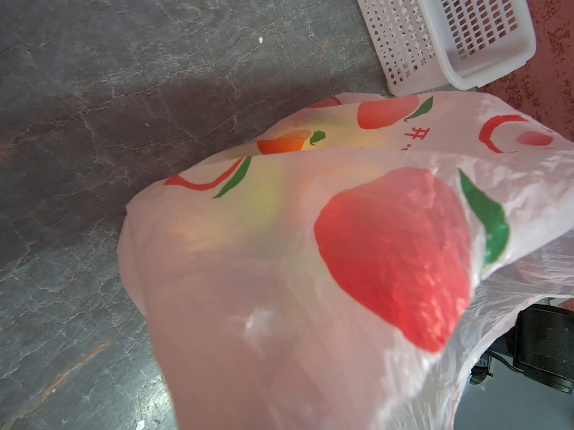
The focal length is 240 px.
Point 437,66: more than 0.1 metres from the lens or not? Yes.
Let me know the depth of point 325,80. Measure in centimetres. About 33.7 centimetres.
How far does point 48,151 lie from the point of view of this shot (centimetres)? That's 20.6 centimetres.
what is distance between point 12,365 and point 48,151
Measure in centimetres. About 16.1 centimetres apart.
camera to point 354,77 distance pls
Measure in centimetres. Estimated at 35.9 centimetres.
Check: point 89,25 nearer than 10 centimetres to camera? No.
